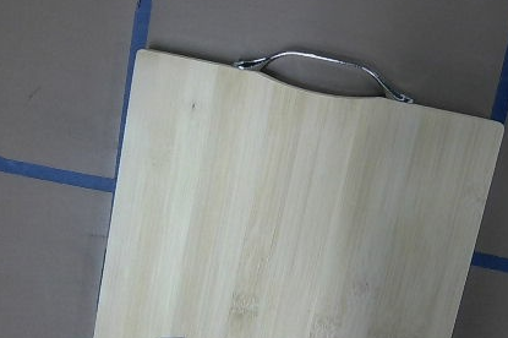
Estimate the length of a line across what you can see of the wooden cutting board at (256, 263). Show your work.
Actual span ≈ 24.0 cm
Edge pixels: (110, 233), (458, 306)
Span in pixels = √((458 − 110)² + (306 − 233)²) = 356 px
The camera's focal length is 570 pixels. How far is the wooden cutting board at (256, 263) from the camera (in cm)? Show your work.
Depth = focal length × actual span ÷ span in pixels = 570 × 24.0 ÷ 356 = 38.4 cm
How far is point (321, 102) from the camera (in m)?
0.364
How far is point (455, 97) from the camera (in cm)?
36.9
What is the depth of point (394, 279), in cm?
37.7
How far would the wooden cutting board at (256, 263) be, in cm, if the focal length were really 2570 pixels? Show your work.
Depth = focal length × actual span ÷ span in pixels = 2570 × 24.0 ÷ 356 = 173.3 cm
